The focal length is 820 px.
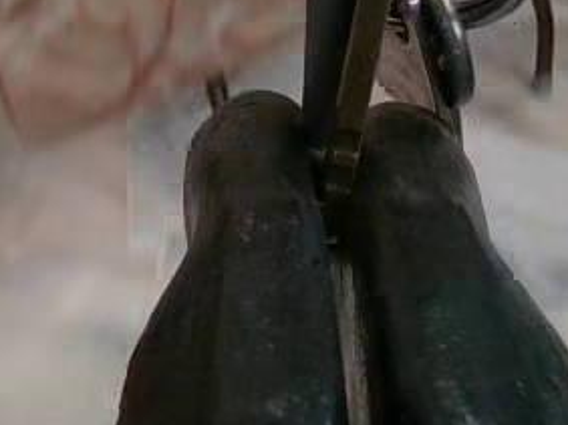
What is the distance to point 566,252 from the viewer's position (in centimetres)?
90.0

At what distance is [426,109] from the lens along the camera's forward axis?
0.092 metres

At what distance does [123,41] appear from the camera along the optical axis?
0.623 m

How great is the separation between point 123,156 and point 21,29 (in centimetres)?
37.6

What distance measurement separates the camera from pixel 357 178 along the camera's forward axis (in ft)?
0.265

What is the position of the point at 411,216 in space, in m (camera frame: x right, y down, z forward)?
(0.011, 0.000, 0.072)

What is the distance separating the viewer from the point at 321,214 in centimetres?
8.3

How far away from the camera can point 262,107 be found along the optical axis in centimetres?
8.9

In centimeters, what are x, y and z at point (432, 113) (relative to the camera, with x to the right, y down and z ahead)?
(1.6, -1.1, 9.1)

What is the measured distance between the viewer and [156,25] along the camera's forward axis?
631 millimetres

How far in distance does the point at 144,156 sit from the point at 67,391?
28.0cm

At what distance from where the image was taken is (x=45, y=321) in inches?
31.95

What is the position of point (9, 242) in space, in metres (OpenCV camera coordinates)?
(-0.288, 0.031, 0.857)

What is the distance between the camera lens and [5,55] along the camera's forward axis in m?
0.565

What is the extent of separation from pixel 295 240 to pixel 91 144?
0.895 m

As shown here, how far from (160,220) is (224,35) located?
0.876 ft
